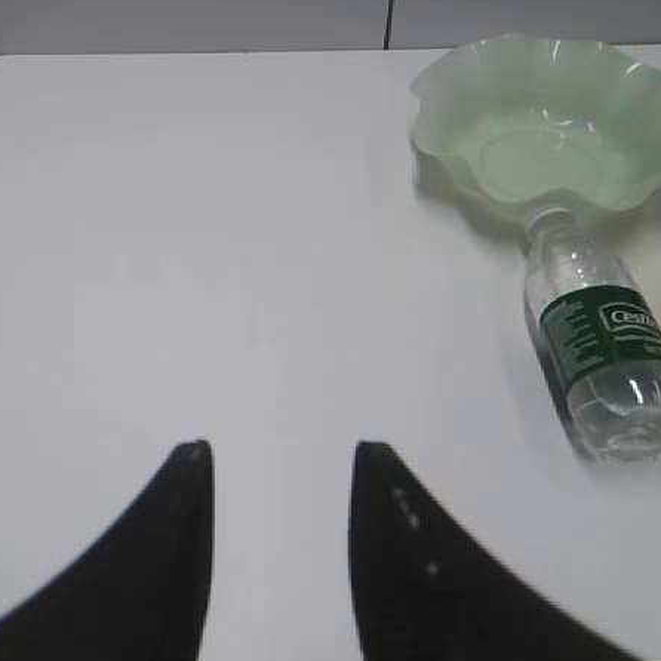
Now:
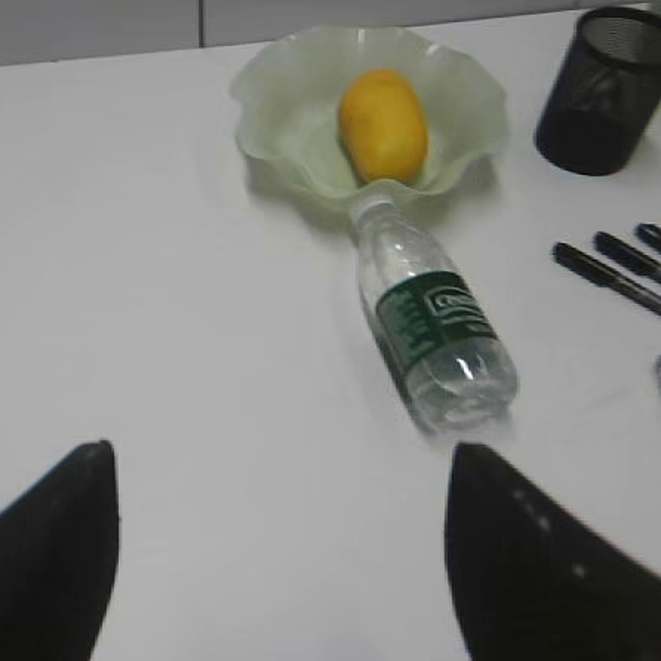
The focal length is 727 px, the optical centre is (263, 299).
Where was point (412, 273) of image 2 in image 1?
[586, 284]
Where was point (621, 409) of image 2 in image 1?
out of view
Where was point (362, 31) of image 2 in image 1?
[558, 44]
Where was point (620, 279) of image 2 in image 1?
out of view
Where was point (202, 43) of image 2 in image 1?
[386, 45]
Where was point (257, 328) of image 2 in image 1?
[408, 324]
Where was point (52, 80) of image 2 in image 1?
[238, 72]
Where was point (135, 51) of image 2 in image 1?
[319, 50]
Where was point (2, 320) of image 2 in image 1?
[165, 284]
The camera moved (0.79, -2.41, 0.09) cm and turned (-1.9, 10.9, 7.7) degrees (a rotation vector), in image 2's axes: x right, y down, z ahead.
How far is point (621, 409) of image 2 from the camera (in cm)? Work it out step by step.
Match in image 1: out of view, so can't triangulate
Depth ≈ 43.2 cm
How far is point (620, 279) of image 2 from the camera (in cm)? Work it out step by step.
Match in image 1: out of view, so can't triangulate
Depth ≈ 49.1 cm
